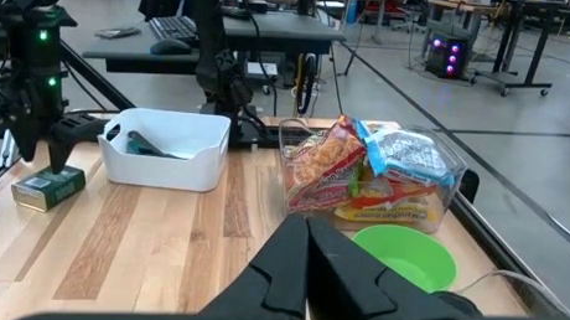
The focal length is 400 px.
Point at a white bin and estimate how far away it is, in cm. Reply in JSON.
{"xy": [185, 133], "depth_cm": 72.4}
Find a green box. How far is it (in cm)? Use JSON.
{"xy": [43, 189], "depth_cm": 56.1}
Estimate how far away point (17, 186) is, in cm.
56.2
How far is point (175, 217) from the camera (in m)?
0.575
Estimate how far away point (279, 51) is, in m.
1.241
